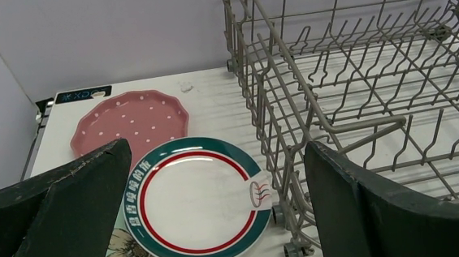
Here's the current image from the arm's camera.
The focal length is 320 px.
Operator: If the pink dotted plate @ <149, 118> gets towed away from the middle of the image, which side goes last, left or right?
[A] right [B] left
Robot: A
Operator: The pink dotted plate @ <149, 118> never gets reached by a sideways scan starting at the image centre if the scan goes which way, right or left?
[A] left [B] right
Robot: B
